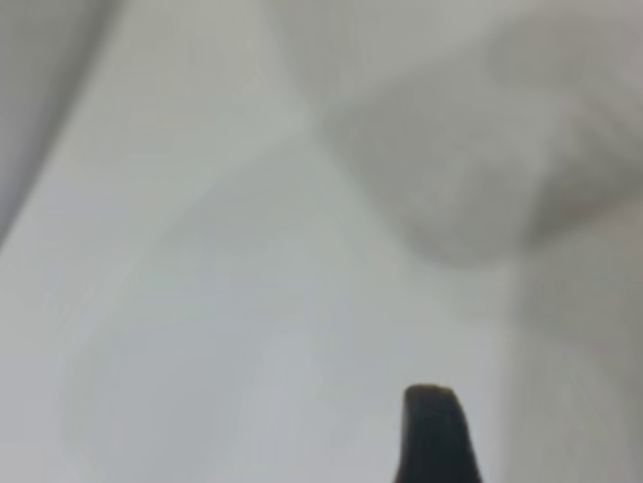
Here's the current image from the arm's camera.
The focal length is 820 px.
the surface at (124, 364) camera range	35.7 cm
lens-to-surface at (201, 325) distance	35.9 cm
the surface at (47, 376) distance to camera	36.0 cm
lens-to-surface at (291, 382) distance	34.4 cm
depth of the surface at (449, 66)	39.0 cm
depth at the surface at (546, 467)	31.9 cm
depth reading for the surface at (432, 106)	38.4 cm
